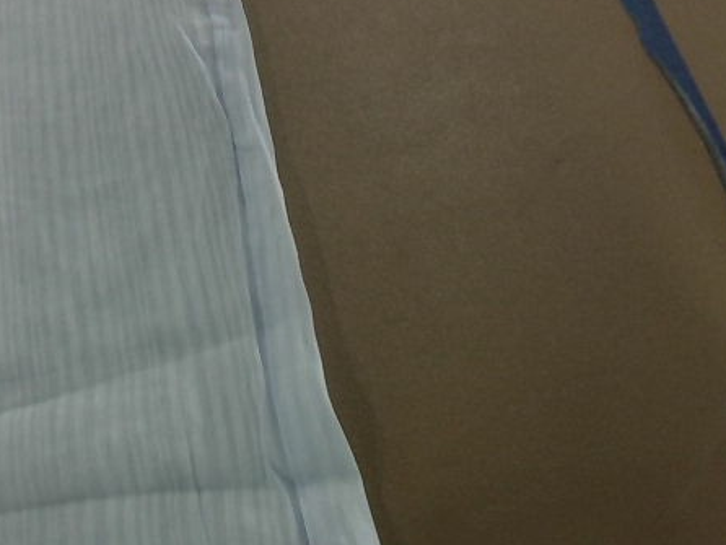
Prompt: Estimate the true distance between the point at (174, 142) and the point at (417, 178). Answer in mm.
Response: Somewhere around 81 mm.

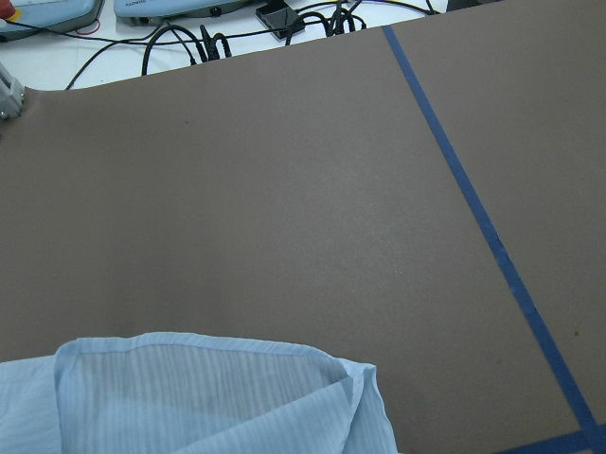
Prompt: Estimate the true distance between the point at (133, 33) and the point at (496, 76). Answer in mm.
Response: Somewhere around 528 mm.

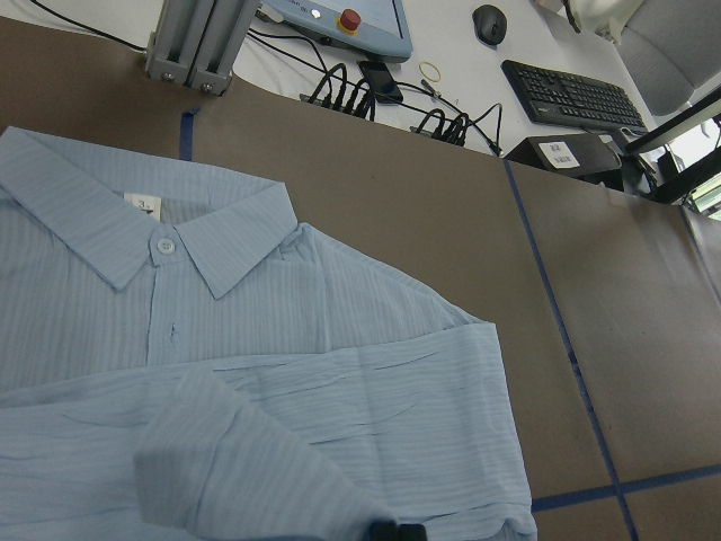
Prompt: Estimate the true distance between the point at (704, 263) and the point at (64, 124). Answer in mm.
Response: Somewhere around 894 mm.

